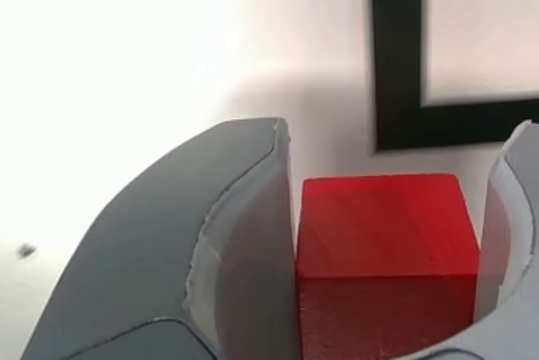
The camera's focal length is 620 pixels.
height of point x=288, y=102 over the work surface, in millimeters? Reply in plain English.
Point x=288, y=102 is 0 millimeters above the work surface.

